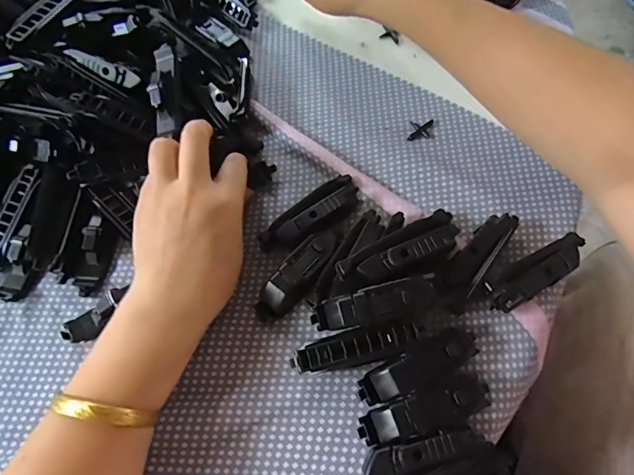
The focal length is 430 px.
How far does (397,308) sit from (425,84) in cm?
22.7

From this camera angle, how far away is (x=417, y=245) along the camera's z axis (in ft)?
0.841

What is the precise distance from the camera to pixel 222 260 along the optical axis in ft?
0.847

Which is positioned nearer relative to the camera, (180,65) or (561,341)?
(180,65)

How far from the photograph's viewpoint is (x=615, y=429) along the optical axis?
0.366m

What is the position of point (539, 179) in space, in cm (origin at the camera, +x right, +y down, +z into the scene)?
(16.8, -4.4, 32.3)

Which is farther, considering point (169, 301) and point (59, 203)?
point (59, 203)

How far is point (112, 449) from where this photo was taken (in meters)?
0.227

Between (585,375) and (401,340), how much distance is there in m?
0.236

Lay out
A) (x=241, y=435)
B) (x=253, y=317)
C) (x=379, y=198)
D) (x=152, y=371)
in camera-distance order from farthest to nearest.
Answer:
1. (x=379, y=198)
2. (x=253, y=317)
3. (x=241, y=435)
4. (x=152, y=371)

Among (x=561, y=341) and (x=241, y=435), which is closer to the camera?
(x=241, y=435)

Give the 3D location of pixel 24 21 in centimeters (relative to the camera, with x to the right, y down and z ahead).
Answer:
(-21.8, -16.1, 31.9)

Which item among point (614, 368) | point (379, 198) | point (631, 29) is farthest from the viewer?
point (631, 29)

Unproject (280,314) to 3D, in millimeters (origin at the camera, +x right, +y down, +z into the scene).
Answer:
(-23, 49, 273)

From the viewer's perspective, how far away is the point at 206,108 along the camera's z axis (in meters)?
0.331

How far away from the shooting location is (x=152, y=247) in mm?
253

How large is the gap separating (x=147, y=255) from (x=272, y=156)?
0.431ft

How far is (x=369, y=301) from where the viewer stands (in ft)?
0.817

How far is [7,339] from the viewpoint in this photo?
28.7 cm

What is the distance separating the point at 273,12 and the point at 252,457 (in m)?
0.383

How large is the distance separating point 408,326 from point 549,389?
9.66 inches

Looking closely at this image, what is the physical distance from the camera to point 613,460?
368mm

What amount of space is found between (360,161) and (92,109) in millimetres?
199
